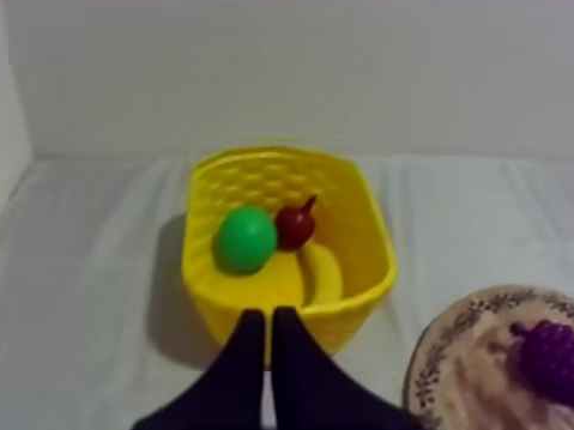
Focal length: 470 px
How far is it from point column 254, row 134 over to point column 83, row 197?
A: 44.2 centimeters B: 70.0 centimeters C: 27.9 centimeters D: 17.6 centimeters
C
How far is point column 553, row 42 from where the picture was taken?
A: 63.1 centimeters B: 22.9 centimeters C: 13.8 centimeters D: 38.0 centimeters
A
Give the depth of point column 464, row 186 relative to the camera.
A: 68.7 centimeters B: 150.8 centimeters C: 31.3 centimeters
A
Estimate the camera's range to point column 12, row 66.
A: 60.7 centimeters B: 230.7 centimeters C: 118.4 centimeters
A
